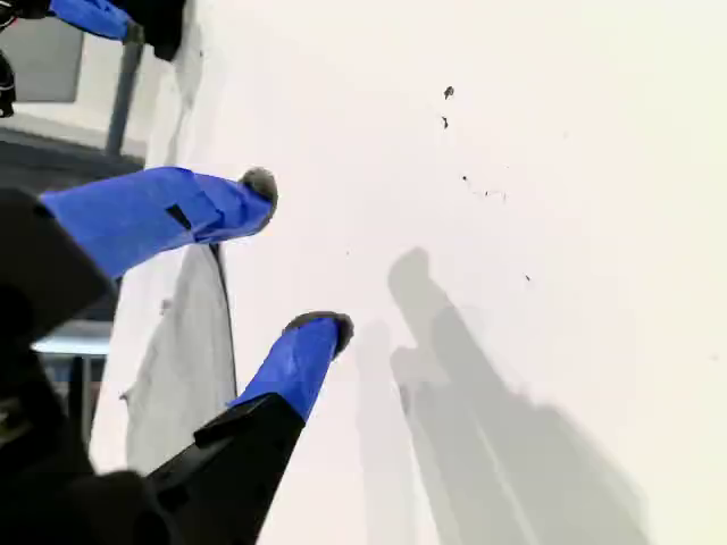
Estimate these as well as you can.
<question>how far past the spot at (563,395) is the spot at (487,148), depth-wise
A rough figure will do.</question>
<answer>Looks like 1 in.</answer>
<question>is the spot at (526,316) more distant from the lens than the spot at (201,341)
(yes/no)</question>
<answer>no</answer>
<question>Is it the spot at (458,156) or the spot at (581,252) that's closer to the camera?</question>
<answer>Going with the spot at (581,252).</answer>
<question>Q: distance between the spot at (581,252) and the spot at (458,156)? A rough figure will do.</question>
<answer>Around 2 in, point to point.</answer>
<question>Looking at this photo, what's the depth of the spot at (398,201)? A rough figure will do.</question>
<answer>7 in from the camera.</answer>
